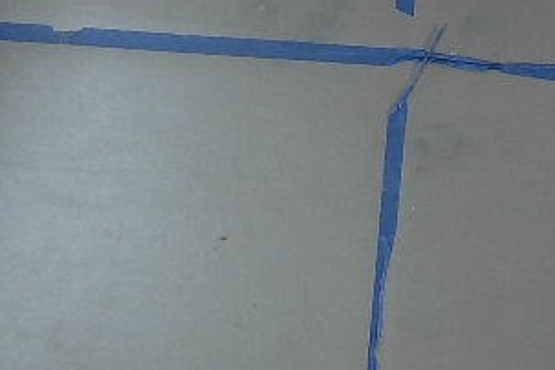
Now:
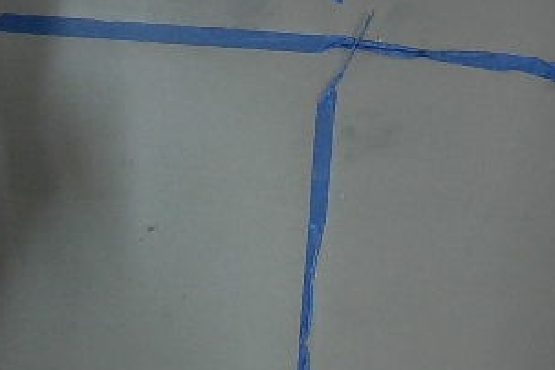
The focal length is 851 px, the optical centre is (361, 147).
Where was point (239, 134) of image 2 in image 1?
[310, 146]
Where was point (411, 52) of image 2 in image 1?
[482, 64]
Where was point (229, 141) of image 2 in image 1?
[301, 153]
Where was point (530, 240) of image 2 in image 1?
out of view
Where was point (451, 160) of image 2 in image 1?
[522, 173]
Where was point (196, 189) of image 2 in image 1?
[268, 200]
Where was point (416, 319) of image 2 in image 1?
[486, 332]
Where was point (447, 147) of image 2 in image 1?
[518, 160]
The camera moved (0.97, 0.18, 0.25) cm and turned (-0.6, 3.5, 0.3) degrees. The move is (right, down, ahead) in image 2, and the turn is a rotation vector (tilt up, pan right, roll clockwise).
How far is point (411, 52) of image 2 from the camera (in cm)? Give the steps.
In image 1: (482, 64)
Lens distortion: small
Corrected for the turn = (482, 64) rotated by (0.6, -3.5, -0.3) degrees = (429, 55)
Disparity in x = 429 - 411 = 18 px
Pixels from centre = 429 - 361 = 68 px
Depth = (focal length * move right - pixels from centre * move ahead) / disparity = (851 * 0.97 - 68 * 0.25) / 18 = (825.47 - 17) / 18 = 808.47 / 18 = 44.9 cm
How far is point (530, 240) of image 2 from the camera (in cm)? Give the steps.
In image 1: out of view, so can't triangulate
Estimated depth: about 48.0 cm
